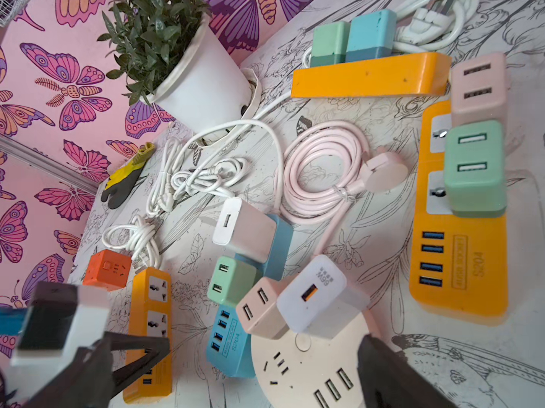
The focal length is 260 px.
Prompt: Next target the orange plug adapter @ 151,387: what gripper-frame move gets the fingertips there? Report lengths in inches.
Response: left: 4.0in; down: 9.1in; forward: 4.9in

